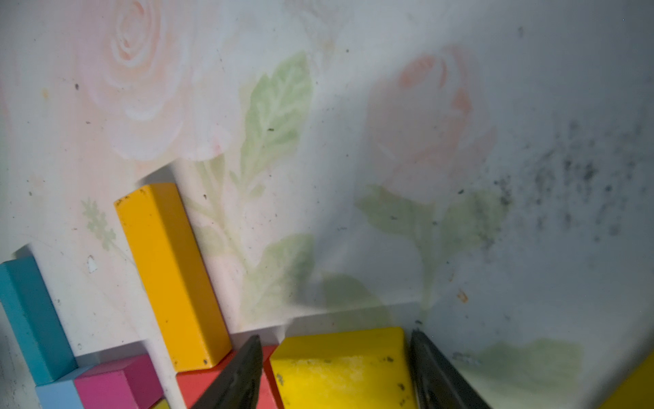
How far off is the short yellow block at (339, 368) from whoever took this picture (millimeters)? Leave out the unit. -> 91
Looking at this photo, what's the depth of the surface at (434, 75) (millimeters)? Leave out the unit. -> 79
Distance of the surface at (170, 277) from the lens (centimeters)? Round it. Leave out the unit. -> 11
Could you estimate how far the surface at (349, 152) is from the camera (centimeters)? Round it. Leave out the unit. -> 9
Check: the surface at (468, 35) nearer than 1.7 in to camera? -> No
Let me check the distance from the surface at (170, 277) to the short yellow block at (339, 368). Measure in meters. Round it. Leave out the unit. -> 0.09
